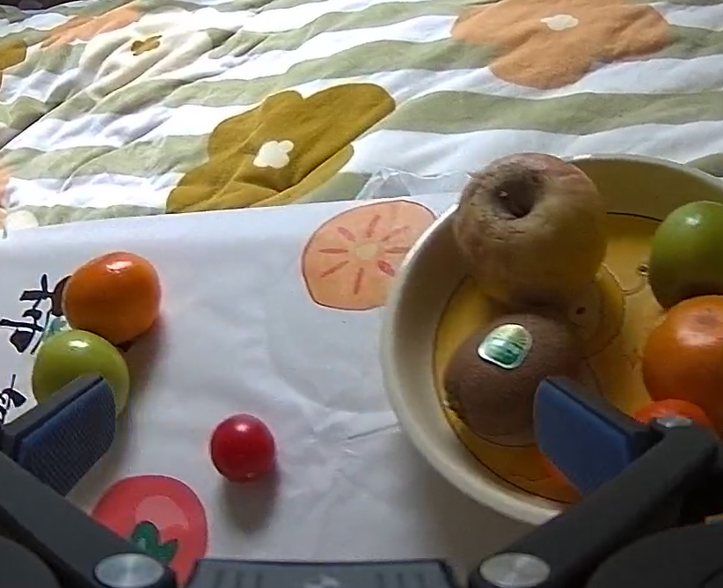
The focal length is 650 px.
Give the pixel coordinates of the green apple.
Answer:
(79, 359)

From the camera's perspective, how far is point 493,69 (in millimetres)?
768

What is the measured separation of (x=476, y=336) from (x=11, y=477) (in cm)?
22.6

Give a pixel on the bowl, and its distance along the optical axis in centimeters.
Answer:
[488,478], 26.0 centimeters

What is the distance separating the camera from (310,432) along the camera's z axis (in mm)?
320

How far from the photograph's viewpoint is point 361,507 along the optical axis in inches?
11.35

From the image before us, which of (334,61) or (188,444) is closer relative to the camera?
(188,444)

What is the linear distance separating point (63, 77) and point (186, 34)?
0.26m

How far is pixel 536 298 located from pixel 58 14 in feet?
4.69

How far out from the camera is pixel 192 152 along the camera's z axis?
86.9 centimetres

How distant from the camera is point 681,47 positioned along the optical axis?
714 mm

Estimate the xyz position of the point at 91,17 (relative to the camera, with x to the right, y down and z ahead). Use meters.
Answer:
(-0.601, -0.612, 1.286)

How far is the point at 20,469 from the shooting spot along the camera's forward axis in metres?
0.08

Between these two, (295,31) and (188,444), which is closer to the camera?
(188,444)

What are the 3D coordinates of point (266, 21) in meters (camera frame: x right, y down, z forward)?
(-0.163, -0.470, 1.061)

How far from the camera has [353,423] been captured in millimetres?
317

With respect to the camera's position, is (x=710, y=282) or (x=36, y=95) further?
(x=36, y=95)

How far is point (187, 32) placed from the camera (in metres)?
1.08

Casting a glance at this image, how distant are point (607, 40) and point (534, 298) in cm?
61.5
